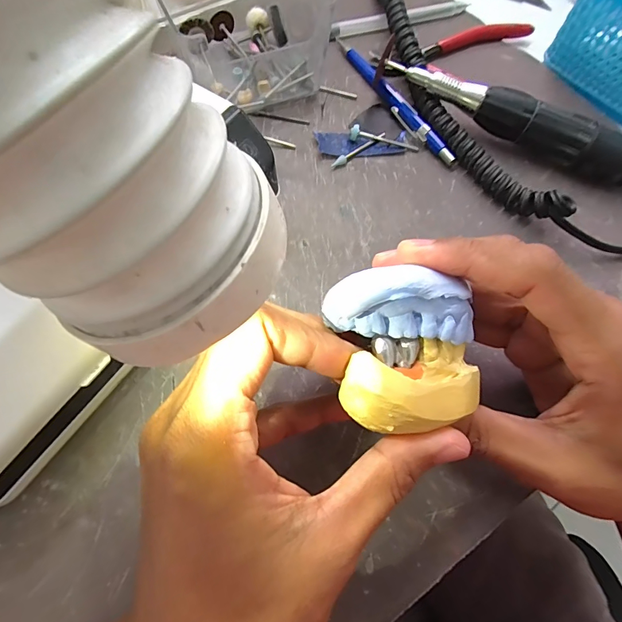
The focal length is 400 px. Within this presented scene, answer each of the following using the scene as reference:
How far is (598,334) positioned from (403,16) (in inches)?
10.89

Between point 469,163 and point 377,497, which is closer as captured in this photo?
point 377,497

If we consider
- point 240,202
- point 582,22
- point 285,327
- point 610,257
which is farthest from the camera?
point 582,22

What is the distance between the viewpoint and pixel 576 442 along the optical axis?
0.15m

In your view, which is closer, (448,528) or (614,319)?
(614,319)

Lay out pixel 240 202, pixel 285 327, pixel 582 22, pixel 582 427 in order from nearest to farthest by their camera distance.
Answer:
pixel 240 202 → pixel 285 327 → pixel 582 427 → pixel 582 22

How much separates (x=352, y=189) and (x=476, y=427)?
0.16 metres

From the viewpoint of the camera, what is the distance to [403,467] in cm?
12.8

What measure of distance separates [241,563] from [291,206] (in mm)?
192

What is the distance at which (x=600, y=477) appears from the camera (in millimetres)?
143

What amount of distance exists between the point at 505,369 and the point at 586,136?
0.517 ft

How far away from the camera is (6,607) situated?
0.533 feet

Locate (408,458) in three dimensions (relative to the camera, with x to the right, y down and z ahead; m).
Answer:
(0.032, 0.047, 0.128)

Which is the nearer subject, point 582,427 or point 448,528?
point 582,427

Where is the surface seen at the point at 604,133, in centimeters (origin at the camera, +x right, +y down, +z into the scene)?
(17.8, -10.8, 24.1)

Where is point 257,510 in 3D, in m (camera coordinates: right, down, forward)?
(-0.015, 0.057, 0.113)

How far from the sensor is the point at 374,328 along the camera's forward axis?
0.433ft

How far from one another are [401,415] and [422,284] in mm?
42

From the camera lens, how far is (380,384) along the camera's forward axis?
4.78 inches

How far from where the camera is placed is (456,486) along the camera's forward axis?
188 mm

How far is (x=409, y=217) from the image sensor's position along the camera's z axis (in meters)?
0.25

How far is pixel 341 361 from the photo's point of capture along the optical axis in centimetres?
13.3

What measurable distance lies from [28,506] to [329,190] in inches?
8.89
